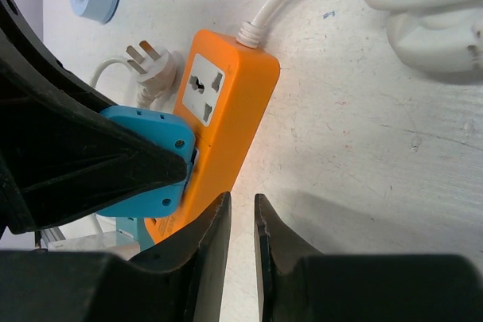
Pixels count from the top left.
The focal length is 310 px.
Operator: Would moving the gripper 9 cm in its pointing direction leave it still before the orange power strip?
1. Yes
2. No
Robot: 2. No
Operator: aim check on the white plug at [154, 71], tolerance 4 cm
1. No
2. Yes
Robot: 1. No
Operator: Tell me the sideways offset of the orange power strip relative to the end effector. Measure in cm.
Robot: 0.7 cm to the left.
